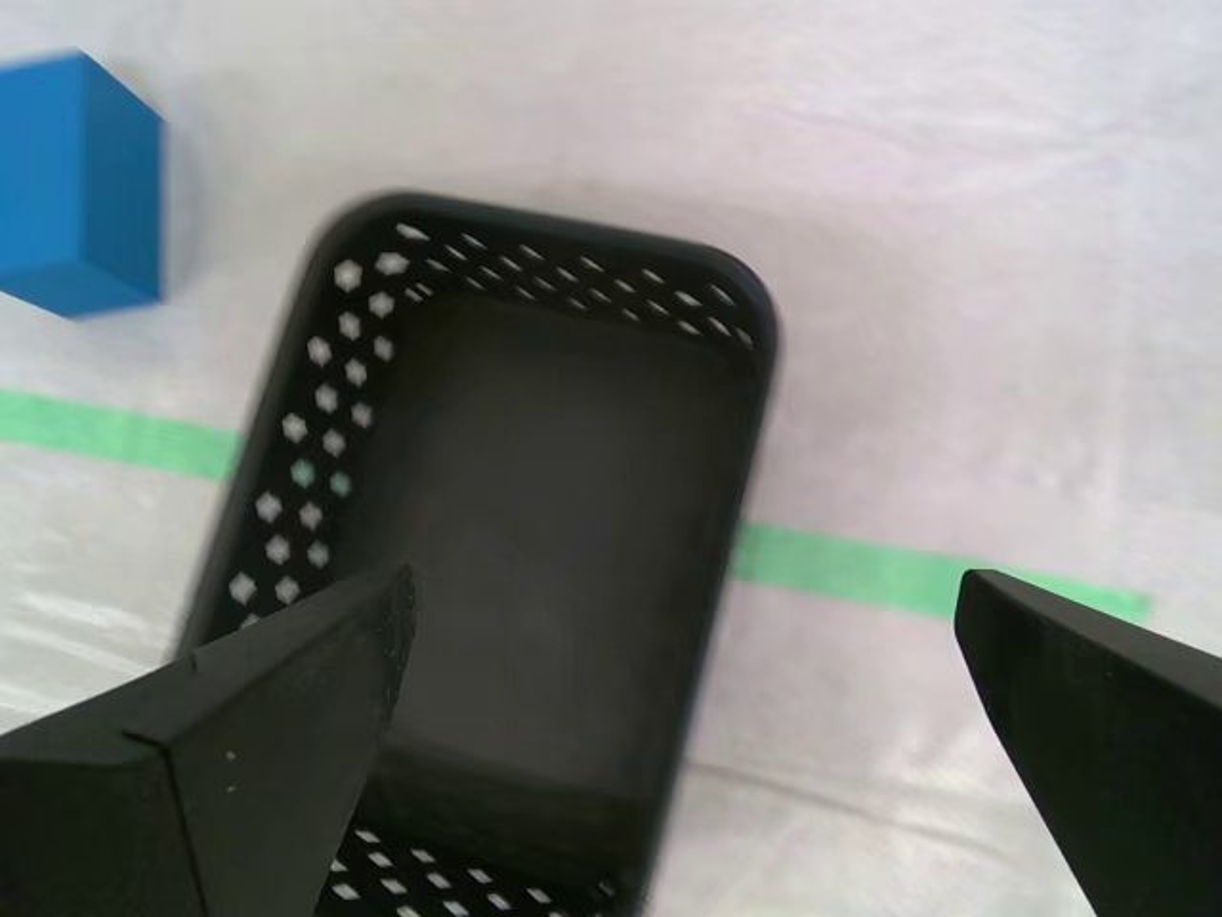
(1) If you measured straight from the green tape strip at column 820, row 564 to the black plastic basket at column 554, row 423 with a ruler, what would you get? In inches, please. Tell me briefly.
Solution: About 3.8 inches apart.
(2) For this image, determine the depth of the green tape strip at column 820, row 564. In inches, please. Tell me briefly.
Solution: Looks like 9.1 inches.
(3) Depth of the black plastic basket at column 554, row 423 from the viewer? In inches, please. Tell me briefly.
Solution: About 9.7 inches from the camera.
